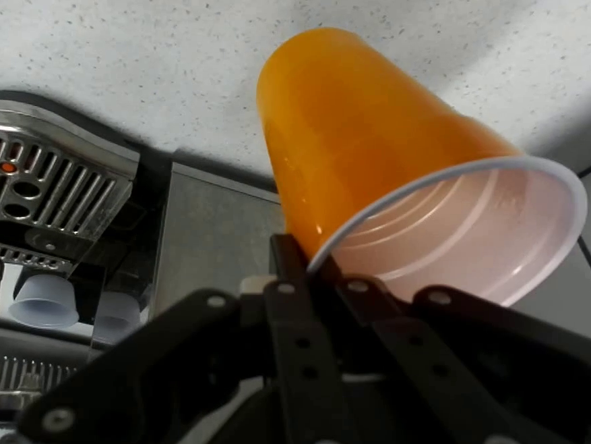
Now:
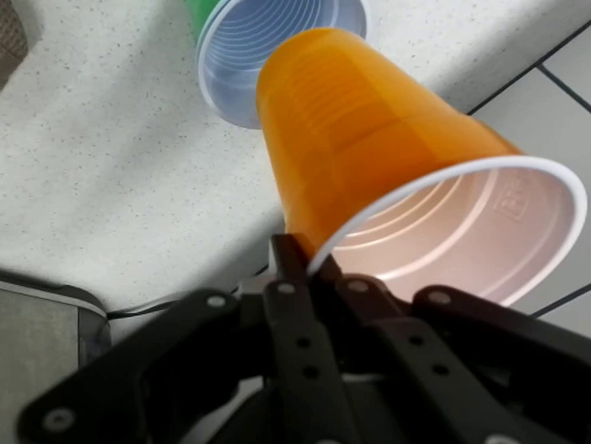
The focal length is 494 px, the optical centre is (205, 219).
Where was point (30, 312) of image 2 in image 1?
[254, 216]
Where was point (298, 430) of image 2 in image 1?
on the gripper
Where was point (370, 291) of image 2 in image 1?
on the gripper
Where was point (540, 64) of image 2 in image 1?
out of view
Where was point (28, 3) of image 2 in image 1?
out of view
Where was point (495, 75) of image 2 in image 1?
out of view
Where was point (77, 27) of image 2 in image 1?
out of view
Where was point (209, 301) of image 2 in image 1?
on the gripper
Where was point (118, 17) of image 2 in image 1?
out of view
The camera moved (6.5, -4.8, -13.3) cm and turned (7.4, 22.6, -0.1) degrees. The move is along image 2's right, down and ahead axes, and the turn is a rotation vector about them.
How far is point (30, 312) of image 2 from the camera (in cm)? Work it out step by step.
Same point in image 1: (254, 216)
Lens distortion: small
With the camera's turn undone = (254, 216) rotated by (-7.4, -22.6, 0.1) degrees = (54, 282)
Parallax in y = 282 - 312 = -30 px
Pixels from centre = 282 - 219 = 63 px
Depth = (focal length * move down - pixels from centre * move ahead) / parallax = (494 * (-4.8) - 63 * (-13.3)) / (-30) = (-2371.2 - (-837.9)) / (-30) = -1533.3 / (-30) = 51.1 cm
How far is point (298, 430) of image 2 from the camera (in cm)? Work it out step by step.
Same point in image 1: it moves with the camera, so can't triangulate
Depth by eye: about 7.5 cm
